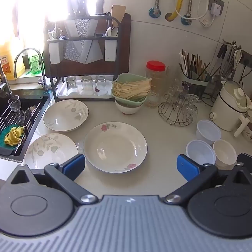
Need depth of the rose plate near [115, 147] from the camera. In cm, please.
It's about 49.1 cm away.

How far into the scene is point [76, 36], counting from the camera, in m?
Maybe 0.447 m.

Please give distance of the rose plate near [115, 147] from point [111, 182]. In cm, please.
roughly 12.9 cm

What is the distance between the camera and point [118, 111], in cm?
62.6 cm, roughly.

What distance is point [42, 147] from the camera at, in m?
Somewhere near 0.446 m.

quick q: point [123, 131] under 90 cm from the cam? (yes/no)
yes

